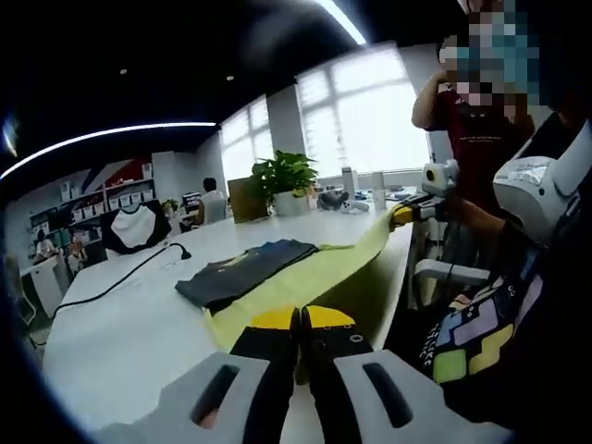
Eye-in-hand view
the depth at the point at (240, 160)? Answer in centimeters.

Around 381.7 cm.

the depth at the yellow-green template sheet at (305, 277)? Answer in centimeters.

Around 34.0 cm.

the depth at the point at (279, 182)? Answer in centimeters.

Around 105.1 cm.

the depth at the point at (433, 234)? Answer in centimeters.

Around 199.4 cm.

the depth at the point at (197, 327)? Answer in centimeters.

Around 21.6 cm.

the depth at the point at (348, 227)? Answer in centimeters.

Around 63.6 cm.

